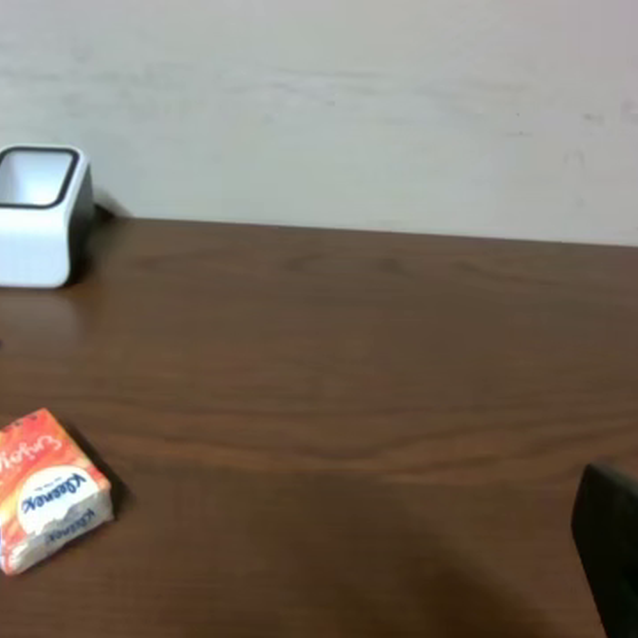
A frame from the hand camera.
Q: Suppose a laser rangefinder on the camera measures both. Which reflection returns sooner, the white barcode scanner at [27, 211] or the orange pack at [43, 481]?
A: The orange pack
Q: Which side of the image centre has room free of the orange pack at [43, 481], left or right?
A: Right
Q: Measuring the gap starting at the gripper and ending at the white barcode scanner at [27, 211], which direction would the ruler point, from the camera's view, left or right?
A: Left
